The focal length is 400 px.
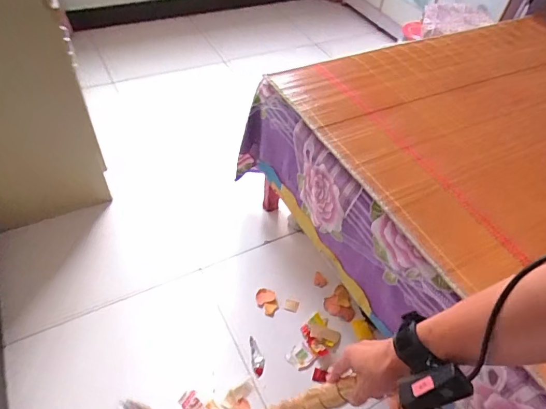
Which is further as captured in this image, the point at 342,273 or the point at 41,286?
the point at 41,286

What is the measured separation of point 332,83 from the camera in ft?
3.63

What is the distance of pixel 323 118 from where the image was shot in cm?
100.7

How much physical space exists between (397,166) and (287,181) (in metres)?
0.36

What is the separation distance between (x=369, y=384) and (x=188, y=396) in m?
0.73

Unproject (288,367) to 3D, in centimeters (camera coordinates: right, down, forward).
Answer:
(4.6, 47.2, 114.4)

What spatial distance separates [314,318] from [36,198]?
1003 millimetres

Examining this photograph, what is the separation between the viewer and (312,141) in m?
1.00

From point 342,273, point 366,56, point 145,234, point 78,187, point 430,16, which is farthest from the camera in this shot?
point 430,16

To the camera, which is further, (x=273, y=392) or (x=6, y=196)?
(x=6, y=196)

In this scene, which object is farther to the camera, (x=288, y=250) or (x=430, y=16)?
(x=430, y=16)

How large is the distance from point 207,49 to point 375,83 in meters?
1.41

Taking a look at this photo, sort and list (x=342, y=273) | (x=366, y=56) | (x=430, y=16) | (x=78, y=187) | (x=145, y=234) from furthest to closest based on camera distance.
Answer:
1. (x=430, y=16)
2. (x=145, y=234)
3. (x=78, y=187)
4. (x=366, y=56)
5. (x=342, y=273)

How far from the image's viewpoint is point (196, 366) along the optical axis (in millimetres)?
1162

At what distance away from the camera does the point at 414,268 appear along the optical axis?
2.595 feet

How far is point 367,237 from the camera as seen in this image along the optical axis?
898 mm

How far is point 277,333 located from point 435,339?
2.822 ft

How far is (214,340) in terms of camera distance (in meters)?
1.18

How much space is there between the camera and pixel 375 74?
1.17 meters

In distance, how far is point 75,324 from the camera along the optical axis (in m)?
1.15

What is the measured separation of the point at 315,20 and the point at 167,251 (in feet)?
5.69

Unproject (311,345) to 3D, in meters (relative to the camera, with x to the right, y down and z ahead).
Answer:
(0.114, 0.423, 1.187)

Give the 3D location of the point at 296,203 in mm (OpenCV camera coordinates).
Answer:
(69, -2, 1191)
